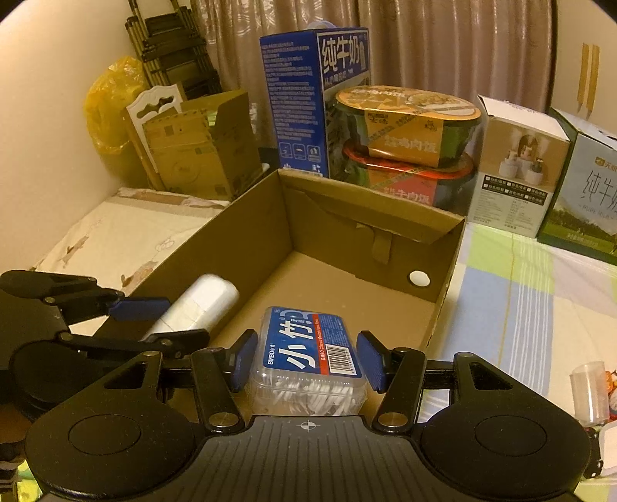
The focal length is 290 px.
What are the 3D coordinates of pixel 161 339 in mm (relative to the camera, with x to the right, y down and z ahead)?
(-89, 44, 154)

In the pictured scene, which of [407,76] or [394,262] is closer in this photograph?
[394,262]

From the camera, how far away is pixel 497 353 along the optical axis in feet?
0.863

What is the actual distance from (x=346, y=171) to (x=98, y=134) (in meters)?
1.298

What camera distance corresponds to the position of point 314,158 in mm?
431

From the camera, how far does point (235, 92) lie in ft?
3.157

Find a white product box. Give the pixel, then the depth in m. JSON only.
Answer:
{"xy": [517, 166], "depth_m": 0.306}

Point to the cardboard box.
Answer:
(444,278)

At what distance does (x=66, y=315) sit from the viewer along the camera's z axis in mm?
131

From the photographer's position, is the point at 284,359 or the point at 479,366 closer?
the point at 479,366

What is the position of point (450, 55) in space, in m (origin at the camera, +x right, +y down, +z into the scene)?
(0.609, -0.907, 0.878)

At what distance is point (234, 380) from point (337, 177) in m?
0.414

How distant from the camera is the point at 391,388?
7.1cm

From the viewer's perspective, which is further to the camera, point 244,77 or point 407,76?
point 244,77

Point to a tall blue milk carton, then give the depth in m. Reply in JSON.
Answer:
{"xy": [309, 100], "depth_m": 0.359}

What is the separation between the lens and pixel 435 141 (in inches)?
12.57

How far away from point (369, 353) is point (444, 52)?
1363mm

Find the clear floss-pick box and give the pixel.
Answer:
(309, 359)

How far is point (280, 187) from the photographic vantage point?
32.7 centimetres

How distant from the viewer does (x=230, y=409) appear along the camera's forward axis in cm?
6.1

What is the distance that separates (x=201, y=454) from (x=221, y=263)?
25.9 centimetres
